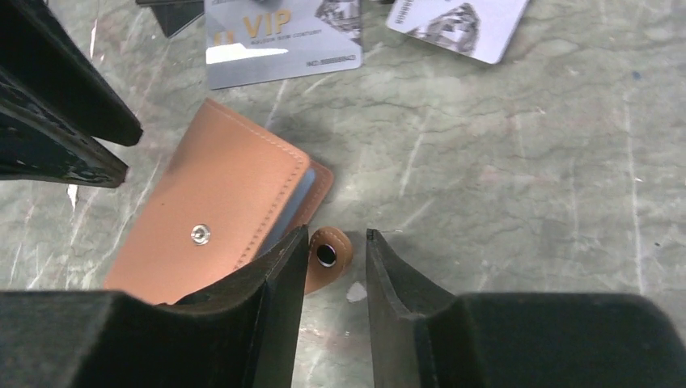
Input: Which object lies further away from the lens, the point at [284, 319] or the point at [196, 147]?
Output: the point at [196, 147]
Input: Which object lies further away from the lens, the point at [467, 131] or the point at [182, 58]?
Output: the point at [182, 58]
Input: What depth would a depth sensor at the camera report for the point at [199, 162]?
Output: about 0.157 m
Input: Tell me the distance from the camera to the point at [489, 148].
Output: about 0.158 m
